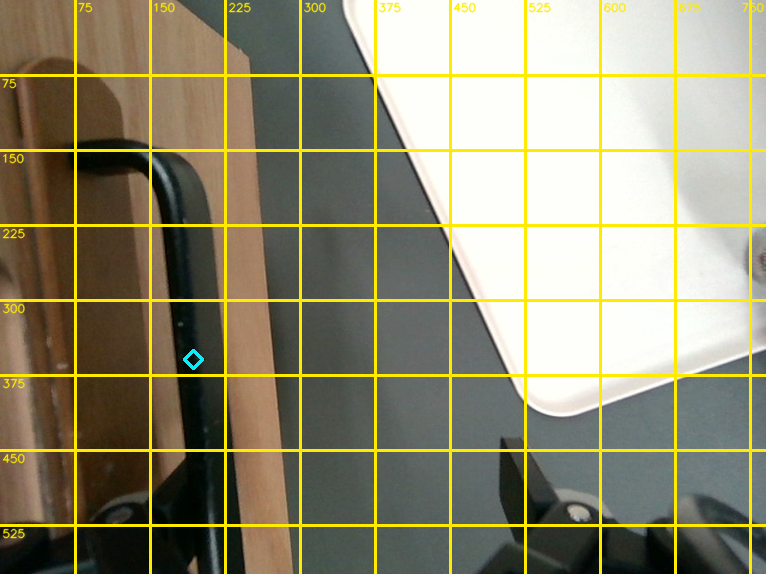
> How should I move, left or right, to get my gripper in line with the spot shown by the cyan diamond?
Left
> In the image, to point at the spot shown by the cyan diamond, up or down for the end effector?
Up
